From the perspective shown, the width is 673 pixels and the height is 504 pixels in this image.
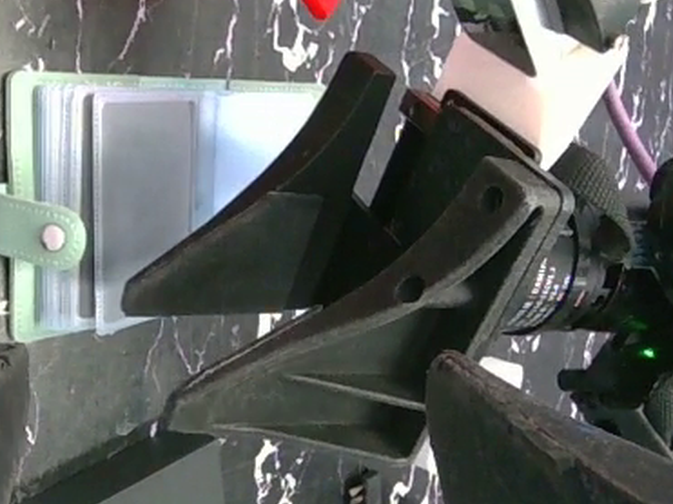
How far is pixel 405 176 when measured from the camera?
267 millimetres

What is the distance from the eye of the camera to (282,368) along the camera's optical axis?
230mm

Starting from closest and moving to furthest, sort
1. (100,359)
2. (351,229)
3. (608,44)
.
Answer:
(608,44), (351,229), (100,359)

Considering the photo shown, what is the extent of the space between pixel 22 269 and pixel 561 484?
24.1 cm

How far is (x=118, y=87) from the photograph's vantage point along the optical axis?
11.54 inches

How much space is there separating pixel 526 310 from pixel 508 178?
0.057 meters

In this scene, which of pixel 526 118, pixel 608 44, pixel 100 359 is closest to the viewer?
pixel 608 44

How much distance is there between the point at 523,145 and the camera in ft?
0.815

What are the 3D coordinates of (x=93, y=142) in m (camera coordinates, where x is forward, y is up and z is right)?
(0.284, 0.041, -0.091)

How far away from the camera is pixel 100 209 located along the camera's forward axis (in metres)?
0.289

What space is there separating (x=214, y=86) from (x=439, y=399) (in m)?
0.231

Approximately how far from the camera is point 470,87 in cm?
26.1

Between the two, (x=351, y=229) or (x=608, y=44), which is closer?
(x=608, y=44)

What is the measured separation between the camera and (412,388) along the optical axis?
24.5 centimetres

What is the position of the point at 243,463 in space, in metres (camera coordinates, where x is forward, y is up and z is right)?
(0.410, -0.112, -0.050)

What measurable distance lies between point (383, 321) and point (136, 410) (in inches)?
6.65

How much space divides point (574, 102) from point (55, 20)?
18.4 centimetres

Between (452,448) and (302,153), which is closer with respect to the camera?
(452,448)

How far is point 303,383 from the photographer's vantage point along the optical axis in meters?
0.234

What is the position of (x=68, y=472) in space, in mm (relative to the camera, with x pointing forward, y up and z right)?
(325, -95, -116)

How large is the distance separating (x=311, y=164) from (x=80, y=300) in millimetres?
109

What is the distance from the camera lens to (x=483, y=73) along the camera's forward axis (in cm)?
25.8

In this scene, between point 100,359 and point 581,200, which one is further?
point 100,359
